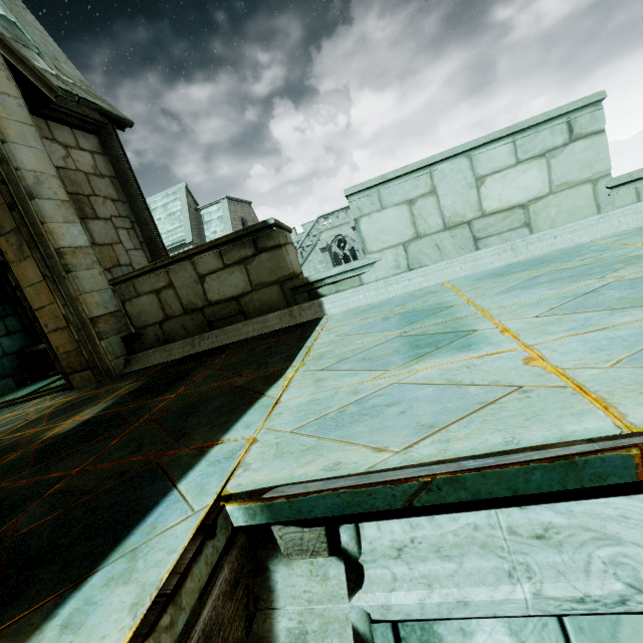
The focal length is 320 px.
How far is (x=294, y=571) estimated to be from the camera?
1182 millimetres

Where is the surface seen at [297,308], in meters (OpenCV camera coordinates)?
(-0.29, -0.15, 3.97)

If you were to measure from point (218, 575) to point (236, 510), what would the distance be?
0.18 meters

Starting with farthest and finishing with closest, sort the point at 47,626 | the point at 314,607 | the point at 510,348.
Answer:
the point at 510,348 > the point at 314,607 > the point at 47,626

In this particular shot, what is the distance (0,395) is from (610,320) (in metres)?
9.31

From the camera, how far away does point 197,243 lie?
30547 millimetres

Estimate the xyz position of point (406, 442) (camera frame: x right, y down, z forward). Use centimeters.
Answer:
(29, 42, 111)

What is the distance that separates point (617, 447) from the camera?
0.85 m

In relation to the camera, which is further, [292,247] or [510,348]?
[292,247]

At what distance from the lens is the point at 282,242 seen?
3994 millimetres

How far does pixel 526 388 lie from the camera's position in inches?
46.5

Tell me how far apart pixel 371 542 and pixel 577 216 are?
12.2 ft

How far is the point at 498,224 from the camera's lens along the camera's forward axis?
11.2ft

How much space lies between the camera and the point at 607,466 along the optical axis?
870mm

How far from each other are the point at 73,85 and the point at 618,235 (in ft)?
27.9

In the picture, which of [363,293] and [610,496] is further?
[363,293]

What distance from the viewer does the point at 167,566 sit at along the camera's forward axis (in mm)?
931

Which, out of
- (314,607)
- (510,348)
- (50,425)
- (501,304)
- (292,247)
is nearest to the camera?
(314,607)

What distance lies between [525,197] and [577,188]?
466mm

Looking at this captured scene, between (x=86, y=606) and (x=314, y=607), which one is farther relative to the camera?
(x=314, y=607)

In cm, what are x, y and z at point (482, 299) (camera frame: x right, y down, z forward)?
(119, -16, 238)

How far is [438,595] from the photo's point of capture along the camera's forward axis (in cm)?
102

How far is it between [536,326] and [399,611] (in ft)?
4.58
